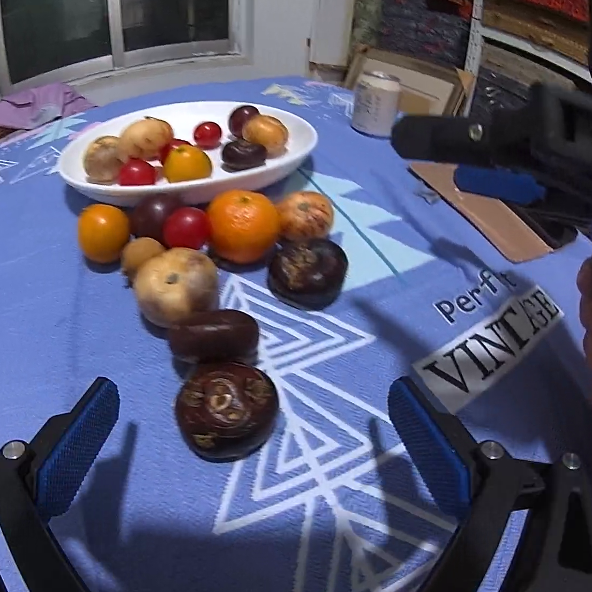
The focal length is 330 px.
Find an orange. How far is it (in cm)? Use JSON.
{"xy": [244, 220], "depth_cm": 19.0}
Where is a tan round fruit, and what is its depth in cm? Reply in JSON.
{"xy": [175, 285], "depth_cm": 16.0}
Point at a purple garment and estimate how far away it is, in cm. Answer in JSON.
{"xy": [30, 109], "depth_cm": 79.5}
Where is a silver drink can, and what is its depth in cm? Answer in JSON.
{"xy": [378, 89], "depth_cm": 35.2}
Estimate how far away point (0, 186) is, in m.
0.317
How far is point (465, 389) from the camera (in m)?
0.140
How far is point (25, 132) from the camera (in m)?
0.835
